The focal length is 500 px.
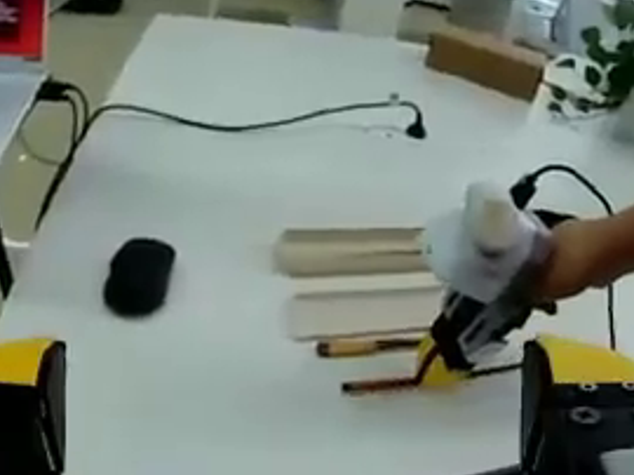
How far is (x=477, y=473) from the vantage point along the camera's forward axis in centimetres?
37.1

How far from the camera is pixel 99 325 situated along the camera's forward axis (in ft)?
1.406

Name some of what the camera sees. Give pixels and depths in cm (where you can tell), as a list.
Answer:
- case (348, 316): 49.7 cm
- black cable (240, 128)
- black mouse (139, 273): 45.4 cm

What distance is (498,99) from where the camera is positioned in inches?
42.36

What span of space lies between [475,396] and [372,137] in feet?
1.639

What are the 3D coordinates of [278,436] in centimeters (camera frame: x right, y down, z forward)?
(-3.0, 16.3, 38.3)

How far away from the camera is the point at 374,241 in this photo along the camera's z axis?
0.577m

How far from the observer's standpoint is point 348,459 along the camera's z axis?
0.373m

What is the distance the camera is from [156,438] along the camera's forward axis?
358 mm

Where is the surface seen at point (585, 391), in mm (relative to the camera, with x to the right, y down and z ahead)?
(55, 35, 91)

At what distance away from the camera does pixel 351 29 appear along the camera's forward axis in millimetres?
3192

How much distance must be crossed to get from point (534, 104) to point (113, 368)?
42.51 inches

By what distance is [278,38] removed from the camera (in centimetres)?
116.8

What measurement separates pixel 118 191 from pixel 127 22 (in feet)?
11.878

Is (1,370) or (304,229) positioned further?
(304,229)

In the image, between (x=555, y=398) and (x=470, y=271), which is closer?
(x=555, y=398)

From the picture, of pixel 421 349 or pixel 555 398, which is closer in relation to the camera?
pixel 555 398

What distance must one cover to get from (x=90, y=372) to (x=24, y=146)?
209.3 centimetres
